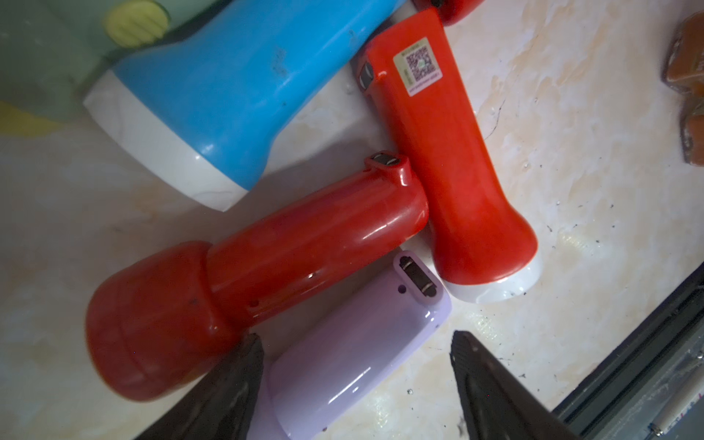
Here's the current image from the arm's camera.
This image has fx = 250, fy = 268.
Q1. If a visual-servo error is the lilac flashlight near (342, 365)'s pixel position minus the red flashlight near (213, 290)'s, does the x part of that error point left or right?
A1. right

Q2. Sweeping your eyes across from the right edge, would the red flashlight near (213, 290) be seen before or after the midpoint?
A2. after

